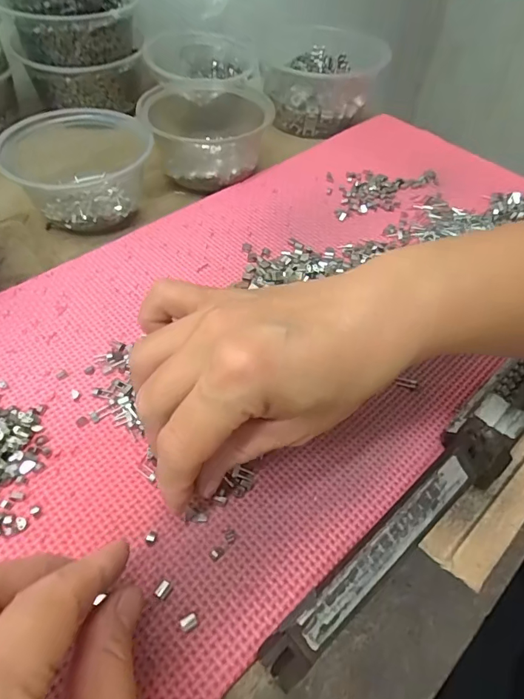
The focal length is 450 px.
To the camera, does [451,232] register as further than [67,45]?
No

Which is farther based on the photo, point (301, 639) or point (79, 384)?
point (79, 384)

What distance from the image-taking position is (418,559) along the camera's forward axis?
226mm

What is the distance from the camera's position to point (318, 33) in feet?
1.732

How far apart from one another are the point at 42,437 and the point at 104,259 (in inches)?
5.77

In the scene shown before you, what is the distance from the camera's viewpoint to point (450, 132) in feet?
3.552

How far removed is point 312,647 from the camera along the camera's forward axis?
191 mm

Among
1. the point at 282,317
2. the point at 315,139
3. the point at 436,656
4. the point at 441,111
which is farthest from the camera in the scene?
the point at 441,111

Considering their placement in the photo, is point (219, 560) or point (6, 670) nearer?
point (6, 670)

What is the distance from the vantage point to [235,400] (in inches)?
6.34

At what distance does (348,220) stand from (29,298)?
251mm

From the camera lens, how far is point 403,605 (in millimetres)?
214

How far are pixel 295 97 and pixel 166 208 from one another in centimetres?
19.4

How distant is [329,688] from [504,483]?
142mm

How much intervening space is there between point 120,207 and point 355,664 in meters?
0.346

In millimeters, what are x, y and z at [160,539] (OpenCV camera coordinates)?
(-48, 89, 212)

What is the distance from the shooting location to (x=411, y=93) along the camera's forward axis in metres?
1.000

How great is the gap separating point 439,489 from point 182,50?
55.1 centimetres

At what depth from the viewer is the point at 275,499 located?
0.748ft

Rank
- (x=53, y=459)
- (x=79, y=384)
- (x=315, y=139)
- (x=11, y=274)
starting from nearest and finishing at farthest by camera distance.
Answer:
(x=53, y=459)
(x=79, y=384)
(x=11, y=274)
(x=315, y=139)

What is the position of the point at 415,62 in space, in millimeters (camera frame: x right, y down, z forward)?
(309, -575, 905)

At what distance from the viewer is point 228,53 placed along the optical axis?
52.9 centimetres

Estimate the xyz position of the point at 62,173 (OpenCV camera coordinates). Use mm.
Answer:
(-197, -173, 444)
